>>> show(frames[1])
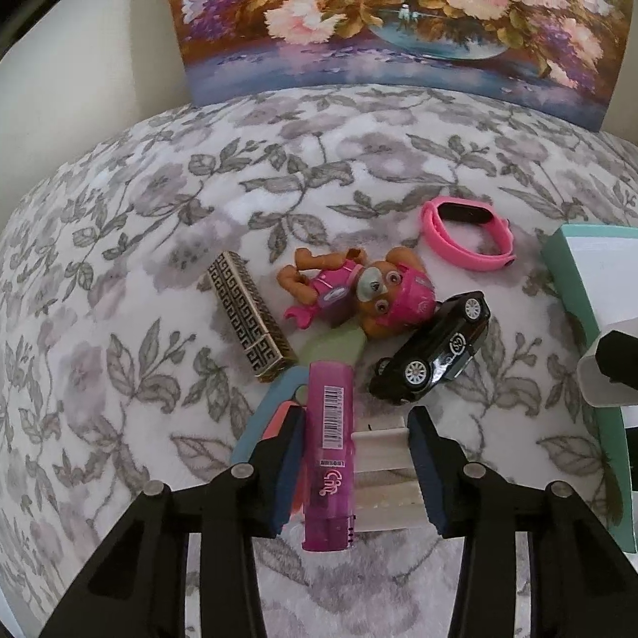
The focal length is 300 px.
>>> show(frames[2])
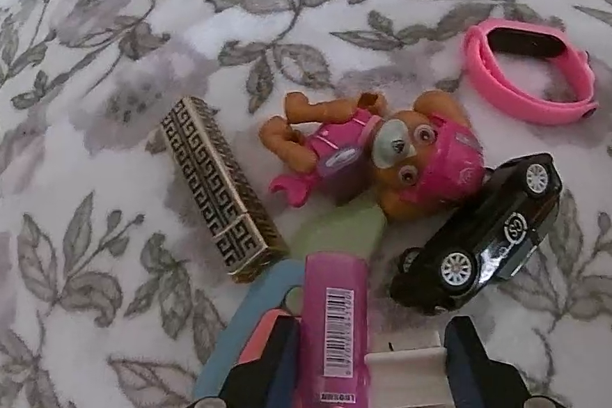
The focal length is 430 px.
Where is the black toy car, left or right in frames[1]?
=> Right
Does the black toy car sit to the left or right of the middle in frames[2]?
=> Right
